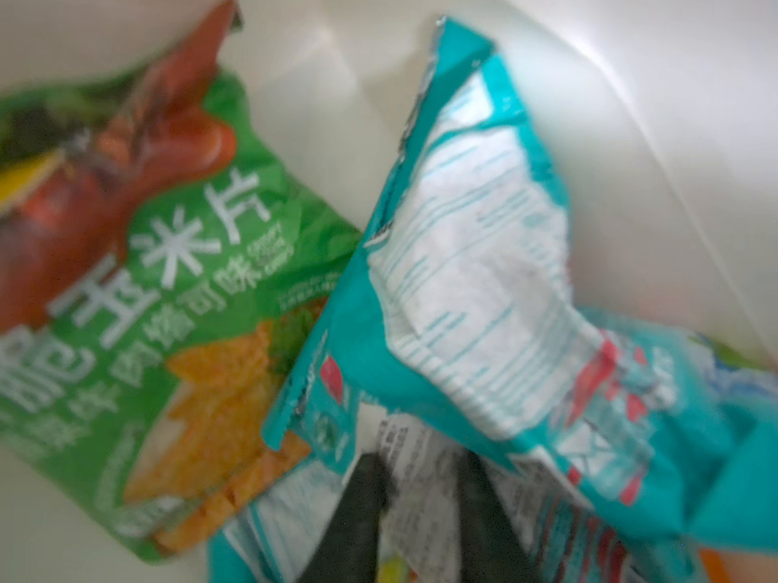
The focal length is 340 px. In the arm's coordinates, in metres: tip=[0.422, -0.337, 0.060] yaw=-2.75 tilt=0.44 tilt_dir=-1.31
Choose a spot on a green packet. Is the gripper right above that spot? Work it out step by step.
Green packet: pixel (141, 261)
Going straight down, the gripper lands at: (417, 470)
Offset right in the image ≈ -0.066 m
Offset up in the image ≈ 0.054 m
Image right, in the arm's axes = (cos(yaw), sin(yaw)) = (cos(-2.75), sin(-2.75)) = (-0.924, -0.382)
Image up, in the arm's axes = (-sin(yaw), cos(yaw)) = (0.382, -0.924)
Move = offset right × image right + offset up × image up = -0.066 × (-0.924, -0.382) + 0.054 × (0.382, -0.924) = (0.082, -0.025) m
Target = tip + move = (0.422, -0.337) + (0.082, -0.025) = (0.504, -0.362) m
Distance to move = √(0.082² + (-0.025)²) = 0.086 m
Lined up (within 0.02 m)? 0.086 ≥ 0.02, so no
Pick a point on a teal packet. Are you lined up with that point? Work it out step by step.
Teal packet: pixel (406, 333)
Going straight down, the gripper lands at: (417, 470)
Offset right in the image ≈ -0.004 m
Offset up in the image ≈ 0.041 m
Image right, in the arm's axes = (cos(yaw), sin(yaw)) = (cos(-2.75), sin(-2.75)) = (-0.924, -0.382)
Image up, in the arm's axes = (-sin(yaw), cos(yaw)) = (0.382, -0.924)
Move = offset right × image right + offset up × image up = -0.004 × (-0.924, -0.382) + 0.041 × (0.382, -0.924) = (0.019, -0.036) m
Target = tip + move = (0.422, -0.337) + (0.019, -0.036) = (0.441, -0.373) m
Distance to move = √(0.019² + (-0.036)²) = 0.041 m
Lined up (within 0.02 m)? 0.041 ≥ 0.02, so no
